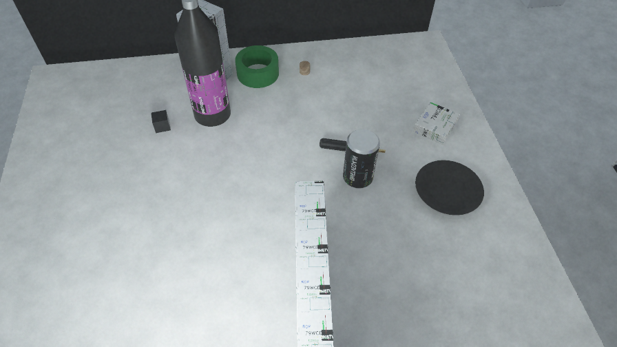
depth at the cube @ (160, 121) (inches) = 43.7
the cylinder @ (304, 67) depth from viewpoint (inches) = 48.9
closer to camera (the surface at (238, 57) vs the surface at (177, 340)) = surface at (177, 340)
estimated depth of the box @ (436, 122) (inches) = 44.5
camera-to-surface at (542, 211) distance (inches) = 69.0
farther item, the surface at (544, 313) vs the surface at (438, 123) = surface at (438, 123)
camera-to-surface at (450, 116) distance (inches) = 45.0
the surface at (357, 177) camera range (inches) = 39.8
